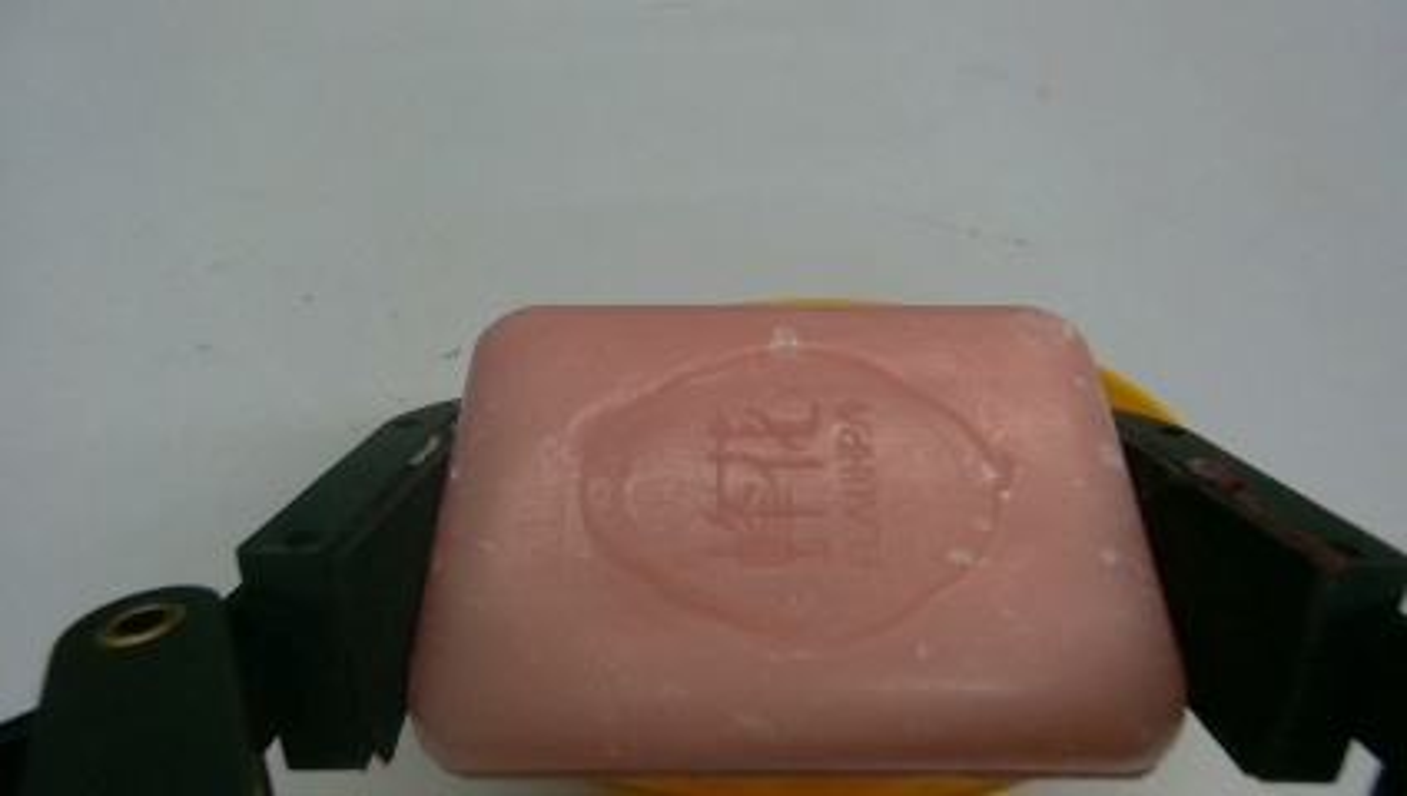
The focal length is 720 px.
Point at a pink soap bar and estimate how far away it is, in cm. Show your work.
Position in the image: (794, 565)
Edge pixels: (436, 540), (1143, 540)
Size in pixels = 1143 - 436 = 707 px
True size ≈ 7.3 cm
Distance from the camera = focal length × true size / size in pixels = 720 × 7.3 / 707 = 7.4 cm
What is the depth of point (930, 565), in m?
0.070
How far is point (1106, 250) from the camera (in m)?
0.206
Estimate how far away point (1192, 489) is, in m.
0.074
